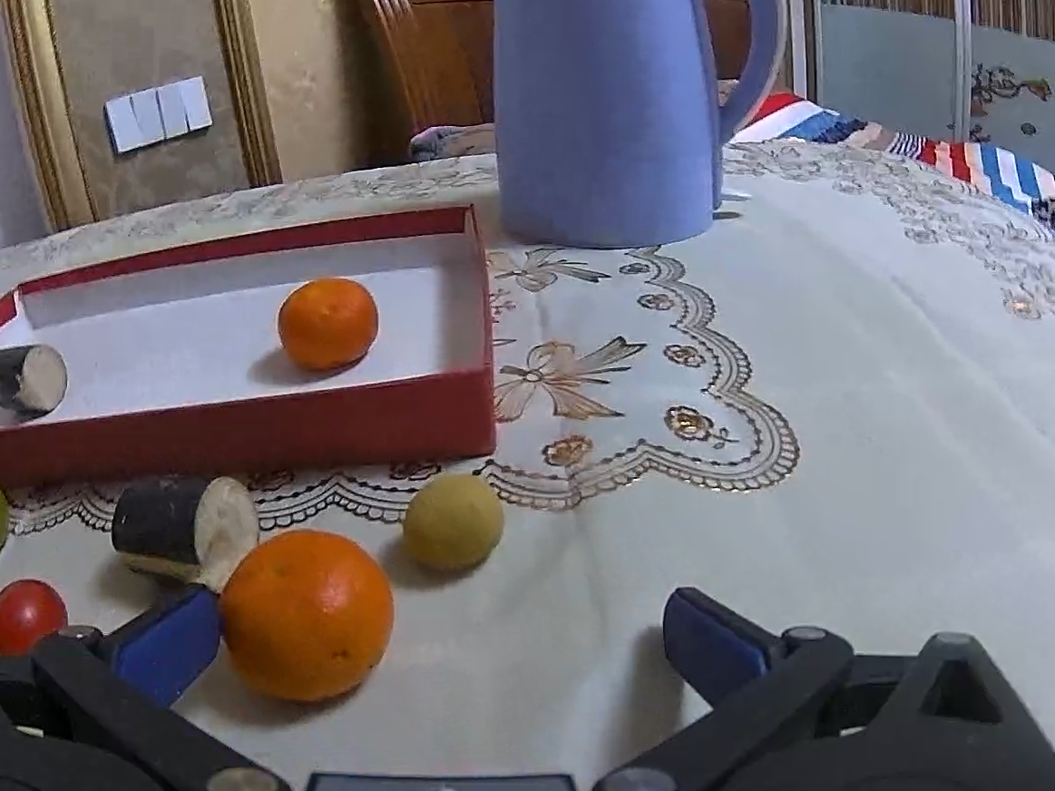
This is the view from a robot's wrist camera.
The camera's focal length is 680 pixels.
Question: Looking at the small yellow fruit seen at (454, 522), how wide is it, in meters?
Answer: Somewhere near 0.029m.

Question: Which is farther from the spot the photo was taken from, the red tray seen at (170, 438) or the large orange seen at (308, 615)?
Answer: The red tray is the more distant one.

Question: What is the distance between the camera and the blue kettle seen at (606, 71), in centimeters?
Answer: Close to 35.4cm.

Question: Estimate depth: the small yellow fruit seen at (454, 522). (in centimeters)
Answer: About 18.4cm.

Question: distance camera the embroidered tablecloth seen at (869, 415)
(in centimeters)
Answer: Close to 22.5cm.

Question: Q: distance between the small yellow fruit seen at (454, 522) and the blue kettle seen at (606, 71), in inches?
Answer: 12.1in or so.

